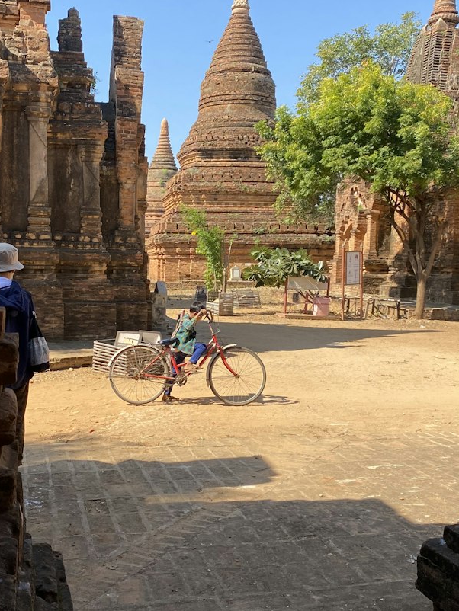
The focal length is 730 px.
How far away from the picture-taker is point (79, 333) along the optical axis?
1215 cm

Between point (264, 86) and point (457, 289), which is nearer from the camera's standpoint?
point (457, 289)

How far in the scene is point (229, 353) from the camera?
818 cm

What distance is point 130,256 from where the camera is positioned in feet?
42.1

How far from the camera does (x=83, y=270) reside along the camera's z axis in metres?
12.2

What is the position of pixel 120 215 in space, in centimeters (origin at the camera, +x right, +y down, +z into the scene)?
(-202, -166, 1328)

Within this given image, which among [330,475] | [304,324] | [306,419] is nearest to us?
[330,475]

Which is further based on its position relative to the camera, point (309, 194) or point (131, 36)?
point (309, 194)

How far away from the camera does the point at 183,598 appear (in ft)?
11.7

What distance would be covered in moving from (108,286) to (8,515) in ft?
33.3

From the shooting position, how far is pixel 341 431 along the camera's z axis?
720 centimetres

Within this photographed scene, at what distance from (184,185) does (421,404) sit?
59.9 feet

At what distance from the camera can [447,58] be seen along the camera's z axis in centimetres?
3065

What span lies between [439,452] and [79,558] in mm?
3625

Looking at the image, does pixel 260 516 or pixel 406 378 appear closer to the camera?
pixel 260 516

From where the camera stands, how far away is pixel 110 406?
8.01 meters

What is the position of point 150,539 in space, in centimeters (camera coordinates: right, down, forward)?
(-47, 140, 428)

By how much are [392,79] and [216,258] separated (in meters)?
7.47

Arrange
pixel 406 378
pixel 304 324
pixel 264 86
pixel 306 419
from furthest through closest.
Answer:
pixel 264 86 → pixel 304 324 → pixel 406 378 → pixel 306 419

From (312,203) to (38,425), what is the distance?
18.1m

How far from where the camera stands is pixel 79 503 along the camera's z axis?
15.9ft

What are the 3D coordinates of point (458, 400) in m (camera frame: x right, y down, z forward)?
(2.78, 1.16, 9.06)

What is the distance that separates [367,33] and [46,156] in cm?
2305
